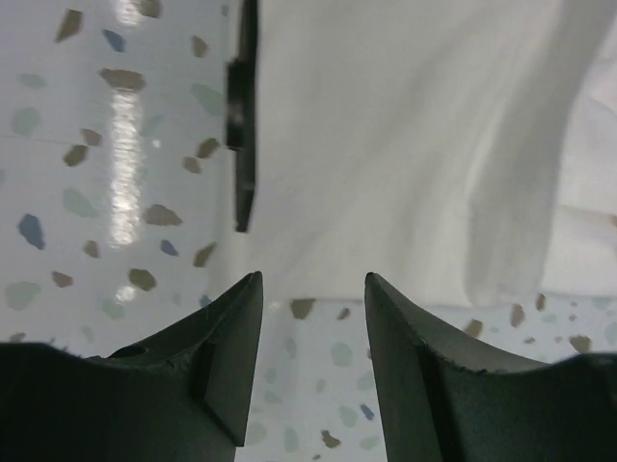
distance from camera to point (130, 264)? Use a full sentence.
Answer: Measured from the camera, point (130, 264) is 21.5 cm away.
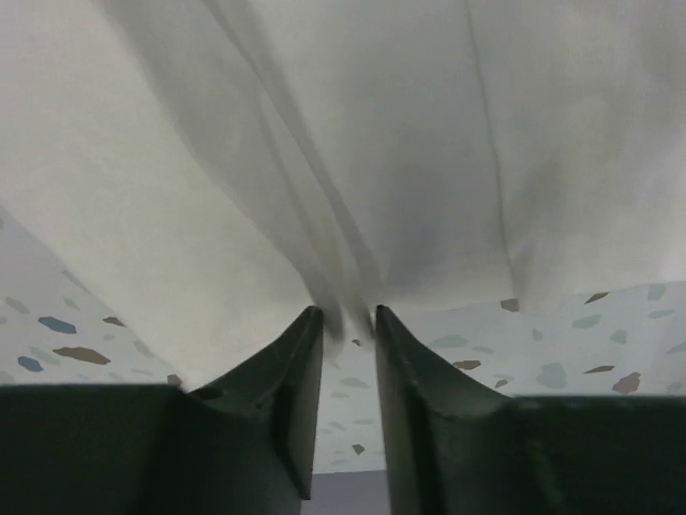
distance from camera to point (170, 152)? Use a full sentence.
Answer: Measured from the camera, point (170, 152) is 11.8 cm away.
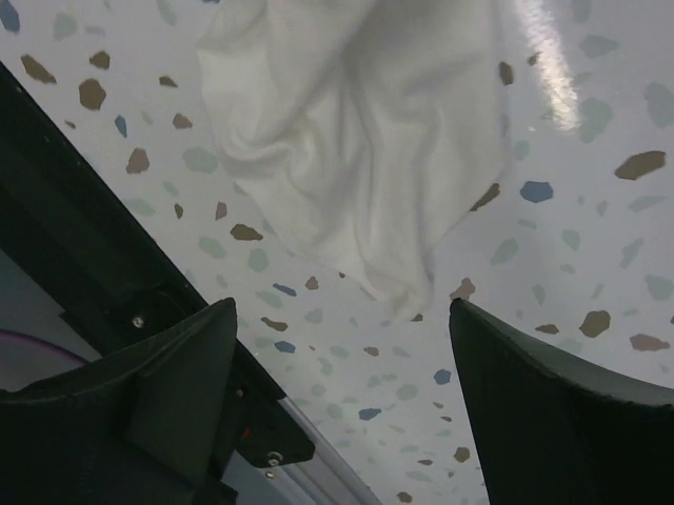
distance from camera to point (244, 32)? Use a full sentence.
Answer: Measured from the camera, point (244, 32) is 19.2 cm away.
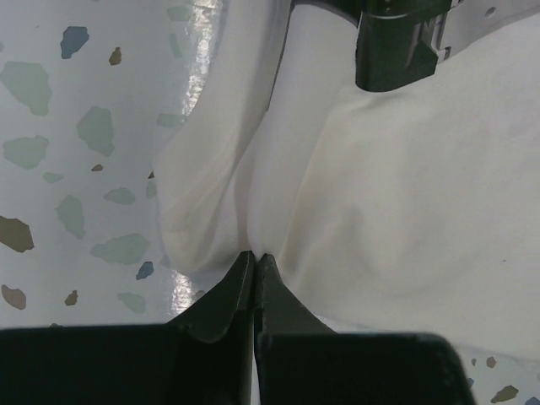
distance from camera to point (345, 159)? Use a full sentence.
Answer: Measured from the camera, point (345, 159) is 16.3 cm away.
